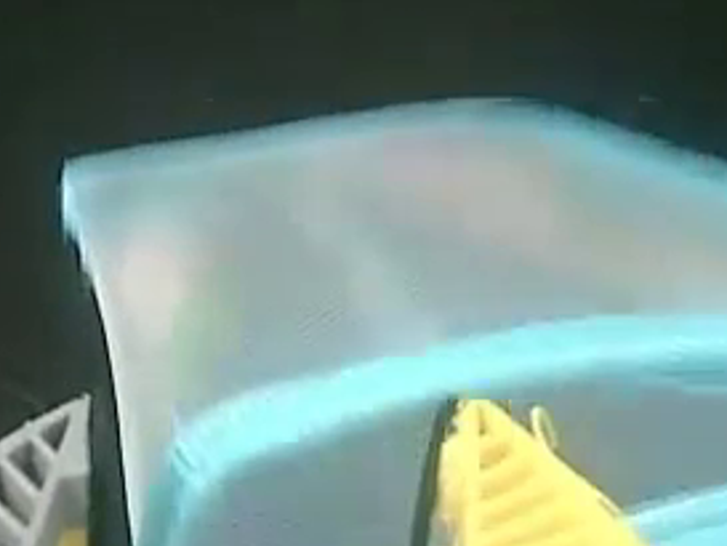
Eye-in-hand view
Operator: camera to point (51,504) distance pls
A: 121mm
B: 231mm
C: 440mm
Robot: A
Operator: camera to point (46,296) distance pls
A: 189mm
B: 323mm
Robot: B
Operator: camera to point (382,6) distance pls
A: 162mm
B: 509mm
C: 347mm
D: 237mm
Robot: C
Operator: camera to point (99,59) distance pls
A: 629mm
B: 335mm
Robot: B
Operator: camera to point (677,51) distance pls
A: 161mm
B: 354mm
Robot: B
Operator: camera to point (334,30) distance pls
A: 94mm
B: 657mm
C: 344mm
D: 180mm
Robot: C
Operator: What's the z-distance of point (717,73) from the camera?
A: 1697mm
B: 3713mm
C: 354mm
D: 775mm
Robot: C
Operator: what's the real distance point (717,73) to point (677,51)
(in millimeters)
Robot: 12mm.
